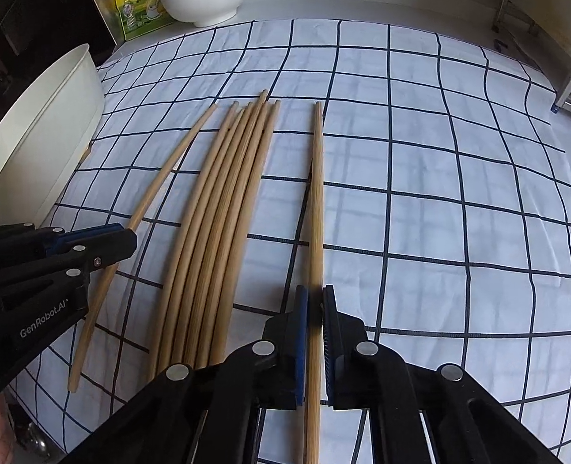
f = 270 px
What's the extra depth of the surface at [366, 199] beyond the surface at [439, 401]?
0.089 m

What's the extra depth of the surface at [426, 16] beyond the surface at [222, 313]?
0.125 m

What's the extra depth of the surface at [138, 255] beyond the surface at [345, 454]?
0.060 m

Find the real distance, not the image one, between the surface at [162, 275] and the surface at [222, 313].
0.047 m

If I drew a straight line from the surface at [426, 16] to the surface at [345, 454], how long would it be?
0.472 m

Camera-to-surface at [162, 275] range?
0.146 m

